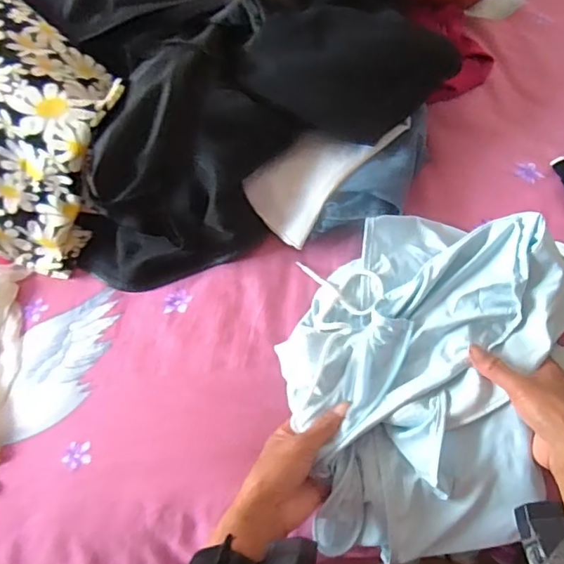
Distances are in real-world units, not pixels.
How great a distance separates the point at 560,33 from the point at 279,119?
44.9cm

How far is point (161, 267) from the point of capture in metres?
0.607

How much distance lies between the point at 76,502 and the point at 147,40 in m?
0.488

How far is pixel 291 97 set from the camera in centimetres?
59.0

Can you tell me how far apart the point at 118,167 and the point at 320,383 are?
297 mm

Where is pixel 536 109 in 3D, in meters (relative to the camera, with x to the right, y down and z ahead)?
(0.324, -0.221, 0.631)

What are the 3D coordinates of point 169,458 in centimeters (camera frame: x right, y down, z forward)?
(-9.9, 16.9, 51.9)

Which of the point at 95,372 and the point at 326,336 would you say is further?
the point at 95,372

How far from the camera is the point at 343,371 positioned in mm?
482

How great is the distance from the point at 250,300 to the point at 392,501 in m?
0.253

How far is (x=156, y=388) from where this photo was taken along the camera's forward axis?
0.548 metres

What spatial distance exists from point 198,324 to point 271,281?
0.281ft

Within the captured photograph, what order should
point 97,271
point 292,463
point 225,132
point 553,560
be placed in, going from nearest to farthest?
point 553,560, point 292,463, point 225,132, point 97,271

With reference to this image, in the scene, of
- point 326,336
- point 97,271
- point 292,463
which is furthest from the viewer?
point 97,271

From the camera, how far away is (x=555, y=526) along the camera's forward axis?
32.2cm

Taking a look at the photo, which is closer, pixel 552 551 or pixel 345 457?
pixel 552 551

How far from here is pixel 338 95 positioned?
1.914ft

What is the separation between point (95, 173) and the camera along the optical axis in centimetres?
59.6

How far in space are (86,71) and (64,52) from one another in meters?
0.029

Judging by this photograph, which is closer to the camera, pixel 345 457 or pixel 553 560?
pixel 553 560

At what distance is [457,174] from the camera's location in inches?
24.06

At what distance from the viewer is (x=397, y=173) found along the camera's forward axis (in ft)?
1.860

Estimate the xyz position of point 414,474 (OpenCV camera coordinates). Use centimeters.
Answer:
(11.9, 17.5, 44.4)
